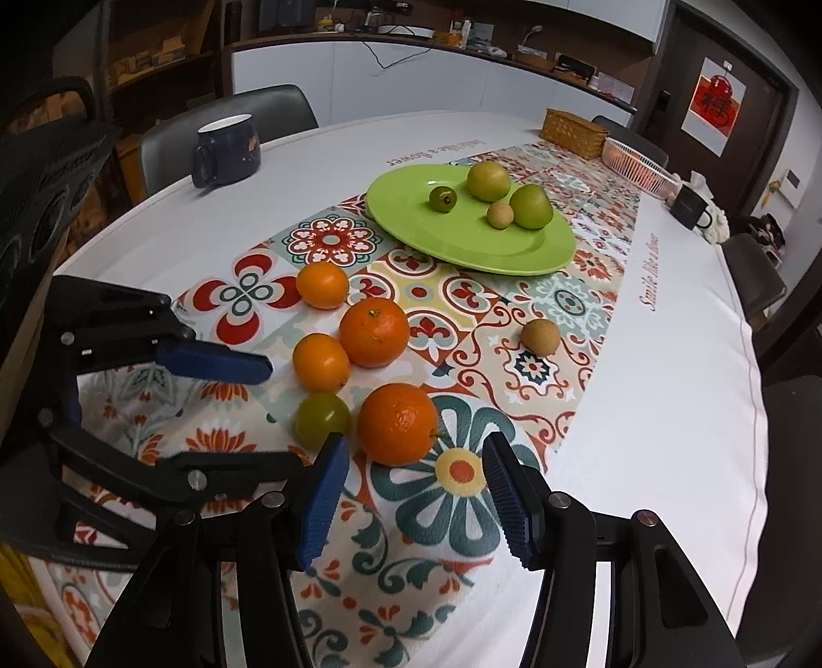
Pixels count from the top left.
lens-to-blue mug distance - 28.4 cm
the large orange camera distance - 13.8 cm
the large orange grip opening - 3.8 cm
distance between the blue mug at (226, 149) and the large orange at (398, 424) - 39.7 cm
